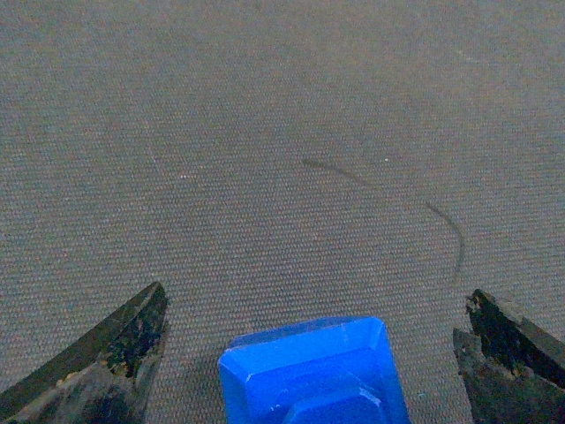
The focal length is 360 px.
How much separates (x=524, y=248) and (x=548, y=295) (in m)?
0.023

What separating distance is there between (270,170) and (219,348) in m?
0.086

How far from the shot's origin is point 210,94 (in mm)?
188

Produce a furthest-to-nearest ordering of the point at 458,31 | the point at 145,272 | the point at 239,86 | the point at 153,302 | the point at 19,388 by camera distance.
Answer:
the point at 458,31 > the point at 239,86 > the point at 145,272 > the point at 153,302 > the point at 19,388

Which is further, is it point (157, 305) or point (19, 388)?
point (157, 305)

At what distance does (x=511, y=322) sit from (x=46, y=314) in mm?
160

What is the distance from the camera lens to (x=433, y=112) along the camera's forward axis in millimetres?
200

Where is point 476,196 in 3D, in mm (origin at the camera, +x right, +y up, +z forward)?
(95, 12, 182)

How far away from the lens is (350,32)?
0.713 ft

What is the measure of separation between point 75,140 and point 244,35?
0.356 feet

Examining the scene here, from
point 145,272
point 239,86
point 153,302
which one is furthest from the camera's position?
point 239,86

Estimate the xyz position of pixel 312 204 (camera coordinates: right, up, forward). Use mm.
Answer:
(10, 8, 172)

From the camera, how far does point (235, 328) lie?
0.154 metres

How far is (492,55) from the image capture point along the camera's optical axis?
0.224m

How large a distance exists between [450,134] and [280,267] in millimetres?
120

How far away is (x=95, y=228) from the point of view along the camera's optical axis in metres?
0.157

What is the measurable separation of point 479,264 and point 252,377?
0.422ft

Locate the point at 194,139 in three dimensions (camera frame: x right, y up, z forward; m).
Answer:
(-0.048, 0.041, 0.178)

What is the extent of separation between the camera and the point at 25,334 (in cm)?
13.9

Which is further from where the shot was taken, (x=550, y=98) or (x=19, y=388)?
(x=550, y=98)

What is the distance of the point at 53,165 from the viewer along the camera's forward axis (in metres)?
0.166

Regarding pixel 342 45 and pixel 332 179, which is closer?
pixel 332 179

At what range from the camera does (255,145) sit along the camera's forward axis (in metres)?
0.180
